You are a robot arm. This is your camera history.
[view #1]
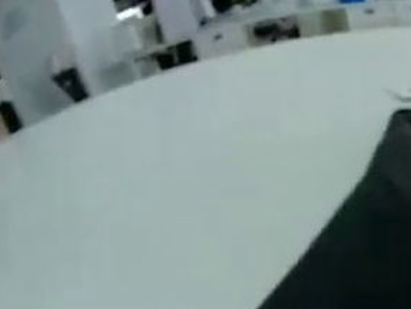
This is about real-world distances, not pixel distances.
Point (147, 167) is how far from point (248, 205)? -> Roughly 183 millimeters.
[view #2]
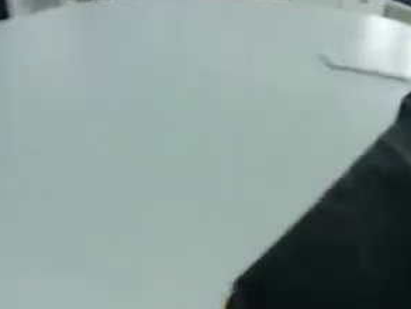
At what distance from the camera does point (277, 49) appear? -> Roughly 395 millimeters.
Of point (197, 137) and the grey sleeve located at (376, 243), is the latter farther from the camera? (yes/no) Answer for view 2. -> No.
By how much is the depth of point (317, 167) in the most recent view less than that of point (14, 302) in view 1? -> 46 millimeters.
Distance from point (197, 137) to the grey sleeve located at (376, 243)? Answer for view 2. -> Roughly 143 millimeters.
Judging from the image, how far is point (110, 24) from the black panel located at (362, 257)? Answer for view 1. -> Roughly 3100 millimeters.
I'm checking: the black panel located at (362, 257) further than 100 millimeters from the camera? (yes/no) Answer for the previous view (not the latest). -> Yes.
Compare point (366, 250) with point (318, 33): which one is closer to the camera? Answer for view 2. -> Point (366, 250).
